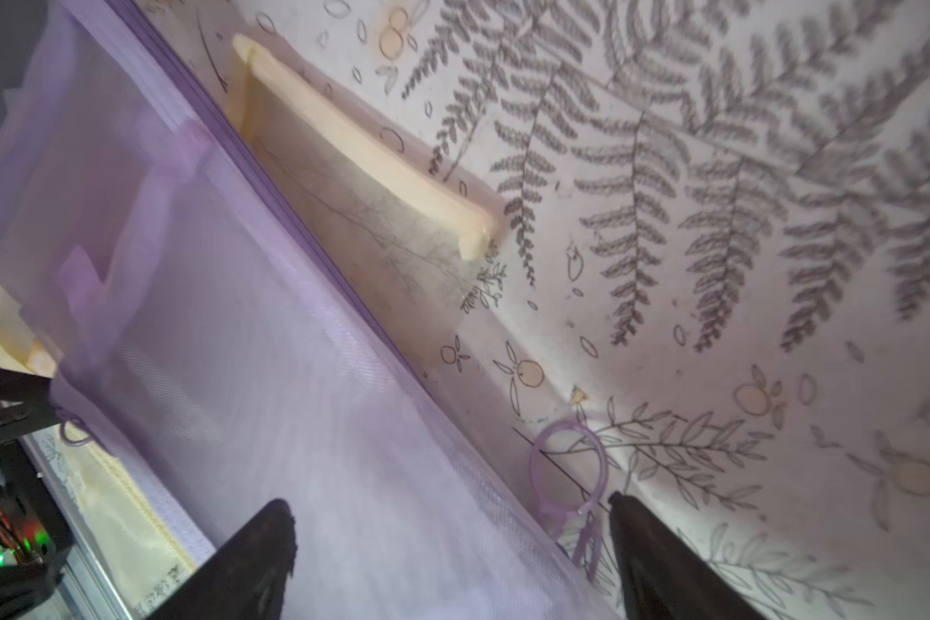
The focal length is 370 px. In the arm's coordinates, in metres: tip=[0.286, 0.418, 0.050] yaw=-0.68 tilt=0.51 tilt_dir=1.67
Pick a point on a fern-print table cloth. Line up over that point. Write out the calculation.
Fern-print table cloth: pixel (722, 152)
Where the gripper would land: (487, 463)
Gap right in the image ~ 0.058 m
Gap up in the image ~ 0.087 m
Image right, in the arm's axes = (cos(yaw), sin(yaw)) = (cos(-0.68), sin(-0.68)) = (0.778, -0.629)
Image up, in the arm's axes = (-sin(yaw), cos(yaw)) = (0.629, 0.778)
Move = gap right * image right + gap up * image up = 0.058 * (0.778, -0.629) + 0.087 * (0.629, 0.778) = (0.100, 0.031) m
New position = tip + move = (0.286, 0.418) + (0.100, 0.031) = (0.386, 0.449) m
Length of the move = sqrt(0.100**2 + 0.031**2) = 0.105 m
Already lined up (within 0.02 m)? 0.105 >= 0.02, so no
